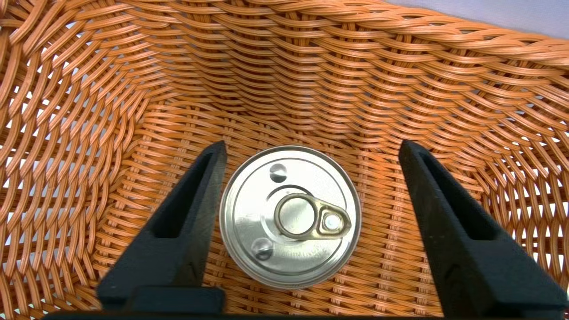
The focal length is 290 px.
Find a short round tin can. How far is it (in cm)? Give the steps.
Position in the image: (291, 209)
Edges: (290, 145), (290, 288)
Size in the image = 288 - 145 = 143 px
Real size ≈ 6.8 cm
Distance = focal length * real size / size in the image = 290 * 6.8 / 143 = 13.8 cm
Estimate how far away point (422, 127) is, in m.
0.16
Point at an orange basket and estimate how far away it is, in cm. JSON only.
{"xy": [147, 79], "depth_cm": 17.5}
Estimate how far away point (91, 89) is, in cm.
15.6
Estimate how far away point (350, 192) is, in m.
0.14
